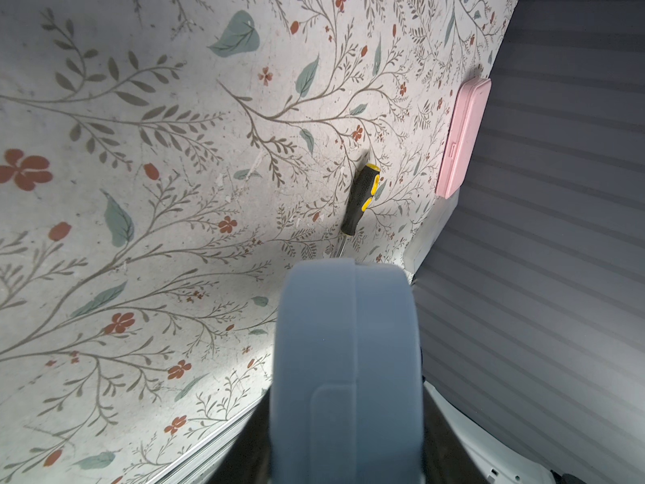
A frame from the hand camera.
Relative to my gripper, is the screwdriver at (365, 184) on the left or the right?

Right.

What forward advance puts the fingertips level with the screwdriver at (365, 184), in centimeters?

23.4 cm.

